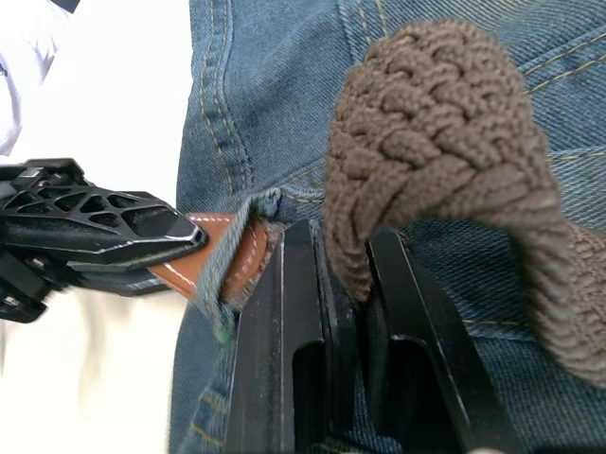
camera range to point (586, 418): 7.2 centimeters
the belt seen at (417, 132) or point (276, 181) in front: The belt seen at (417, 132)
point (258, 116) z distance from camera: 14.0 centimeters
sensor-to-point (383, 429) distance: 6.5 centimeters
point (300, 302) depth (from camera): 6.2 centimeters
